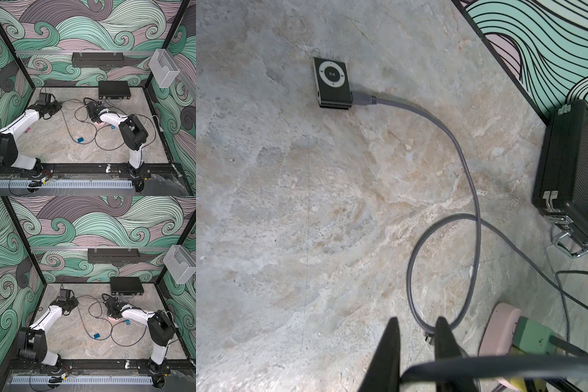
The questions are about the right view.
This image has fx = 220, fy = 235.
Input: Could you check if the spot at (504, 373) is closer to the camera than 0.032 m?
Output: no
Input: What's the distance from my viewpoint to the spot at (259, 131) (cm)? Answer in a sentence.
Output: The estimated depth of the spot at (259, 131) from the camera is 19.7 cm.
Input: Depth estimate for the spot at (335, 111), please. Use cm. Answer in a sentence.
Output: The camera is separated from the spot at (335, 111) by 22.5 cm.
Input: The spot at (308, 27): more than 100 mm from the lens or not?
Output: yes
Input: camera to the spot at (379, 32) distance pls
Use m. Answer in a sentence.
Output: The camera sees the spot at (379, 32) at a depth of 0.249 m.
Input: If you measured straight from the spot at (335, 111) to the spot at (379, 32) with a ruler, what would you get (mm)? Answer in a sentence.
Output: The spot at (335, 111) and the spot at (379, 32) sit about 103 mm from each other.
